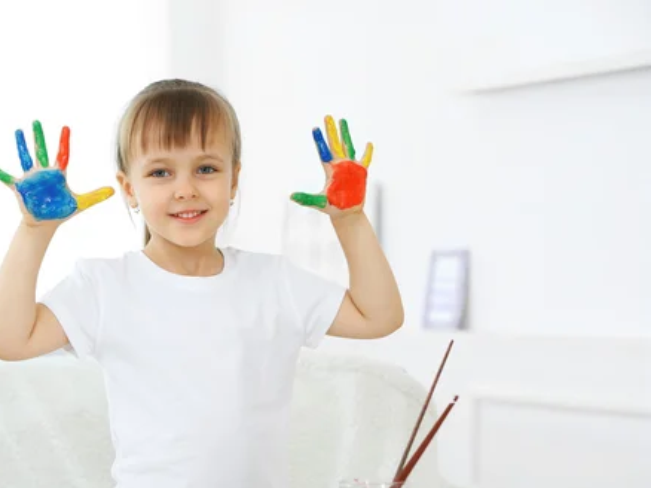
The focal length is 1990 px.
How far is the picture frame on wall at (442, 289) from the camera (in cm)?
462.6
